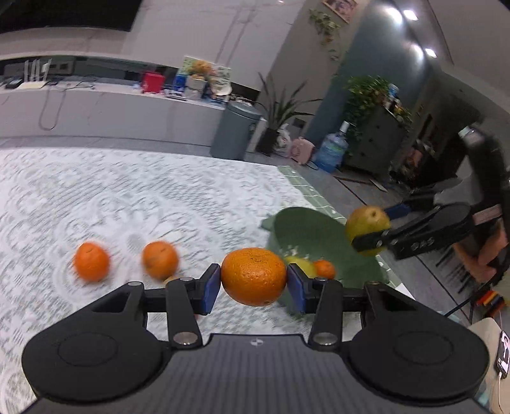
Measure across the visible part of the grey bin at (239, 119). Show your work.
Physical span: about 24.0 cm
Edge pixels: (218, 125), (250, 139)
Apparent span = sqrt((250 - 218)^2 + (139 - 125)^2) = 35 px
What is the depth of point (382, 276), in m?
0.322
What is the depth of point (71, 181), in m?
0.325
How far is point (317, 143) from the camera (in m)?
2.657
